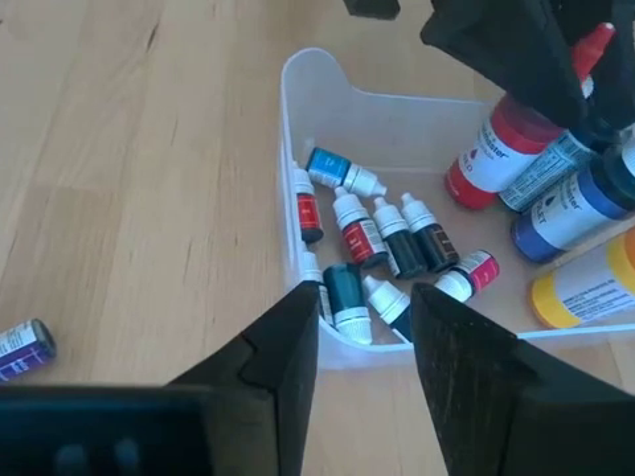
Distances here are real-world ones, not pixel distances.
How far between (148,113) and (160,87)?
22 millimetres

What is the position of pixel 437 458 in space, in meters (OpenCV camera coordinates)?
(0.057, 0.105, 0.202)

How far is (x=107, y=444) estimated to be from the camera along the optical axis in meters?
0.035

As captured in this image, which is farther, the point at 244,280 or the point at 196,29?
the point at 196,29

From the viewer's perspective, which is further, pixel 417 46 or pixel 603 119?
pixel 417 46

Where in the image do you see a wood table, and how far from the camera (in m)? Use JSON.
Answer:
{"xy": [76, 158], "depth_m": 0.236}

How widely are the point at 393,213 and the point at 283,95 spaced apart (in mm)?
95

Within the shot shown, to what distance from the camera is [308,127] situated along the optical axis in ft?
0.783

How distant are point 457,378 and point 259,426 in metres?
0.046

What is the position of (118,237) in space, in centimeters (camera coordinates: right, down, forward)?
(-10.2, 0.0, 22.1)

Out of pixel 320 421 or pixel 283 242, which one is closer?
pixel 320 421

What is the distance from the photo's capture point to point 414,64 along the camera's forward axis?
33.2 centimetres

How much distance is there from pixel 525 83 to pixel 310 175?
0.117 m

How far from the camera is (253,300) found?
8.65 inches

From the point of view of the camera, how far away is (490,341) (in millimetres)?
73

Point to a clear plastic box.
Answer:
[359, 117]

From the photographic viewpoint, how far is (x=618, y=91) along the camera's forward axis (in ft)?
0.642

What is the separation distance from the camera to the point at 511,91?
0.626 feet

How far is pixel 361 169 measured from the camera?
25.0 cm
